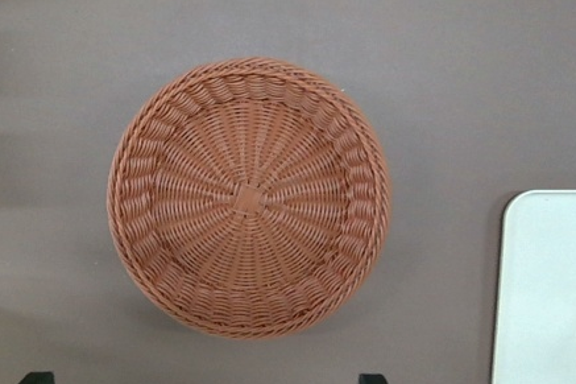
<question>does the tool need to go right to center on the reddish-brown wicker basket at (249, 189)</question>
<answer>yes</answer>
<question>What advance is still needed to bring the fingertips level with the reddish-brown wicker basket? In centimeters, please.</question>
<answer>For the fingertips to be even with the reddish-brown wicker basket, the arm must advance 41.4 centimetres.</answer>
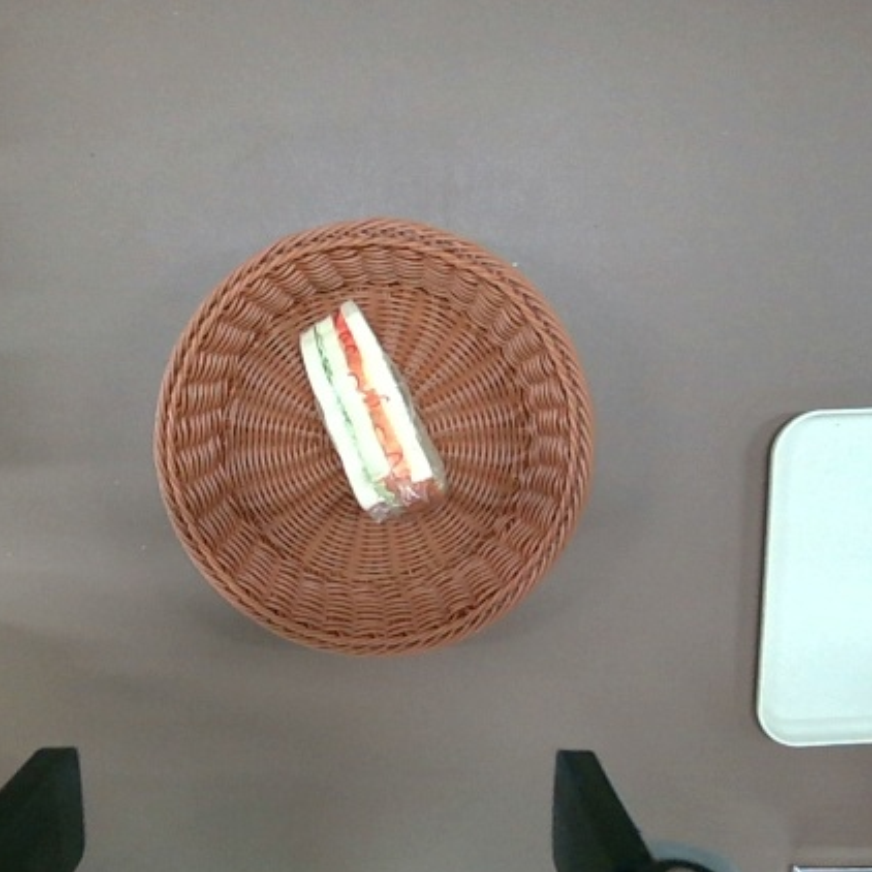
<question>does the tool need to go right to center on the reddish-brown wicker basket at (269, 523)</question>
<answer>no</answer>
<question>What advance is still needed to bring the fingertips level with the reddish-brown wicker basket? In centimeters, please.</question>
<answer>For the fingertips to be even with the reddish-brown wicker basket, the arm must advance 42.8 centimetres.</answer>
